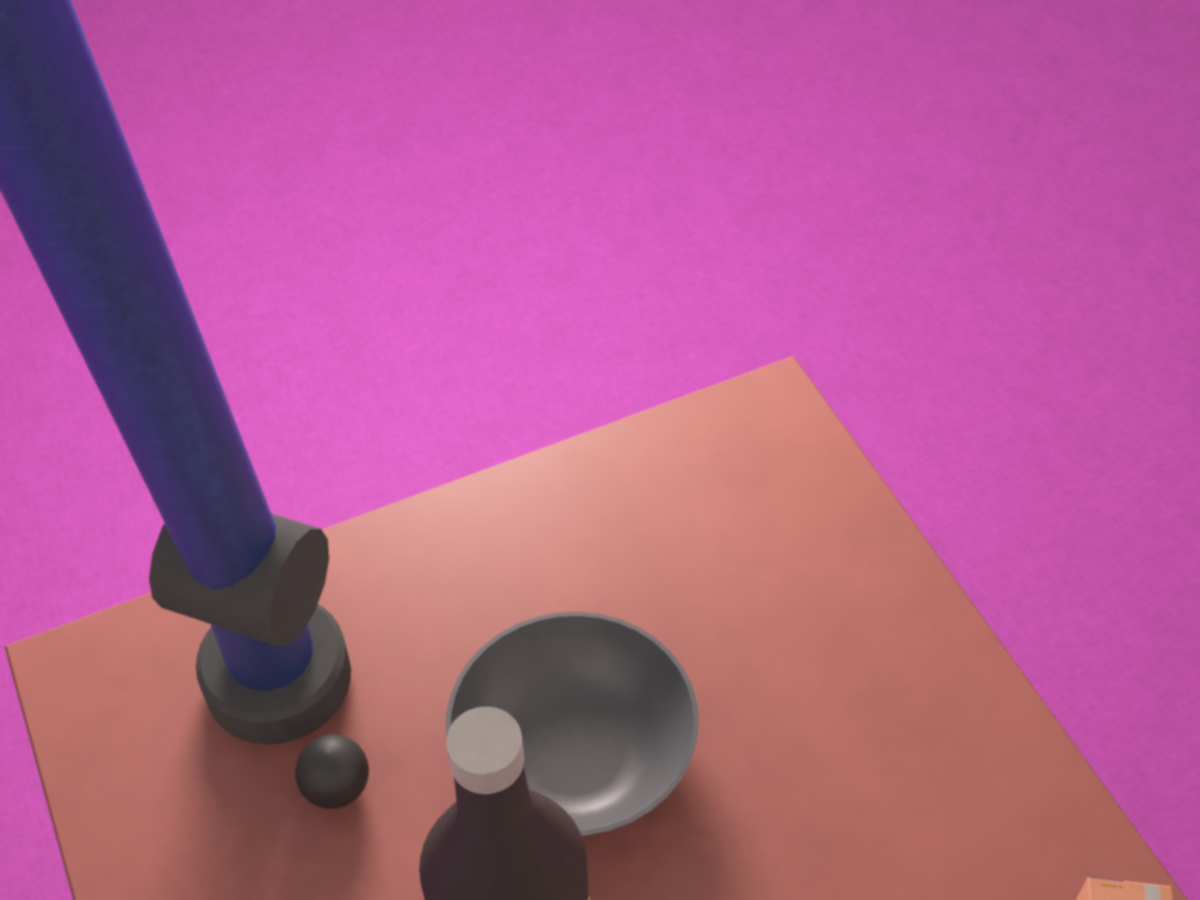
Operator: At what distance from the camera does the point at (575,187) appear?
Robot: 2.39 metres.
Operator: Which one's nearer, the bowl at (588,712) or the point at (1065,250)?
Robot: The bowl at (588,712).
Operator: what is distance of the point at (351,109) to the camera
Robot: 2.51 metres.
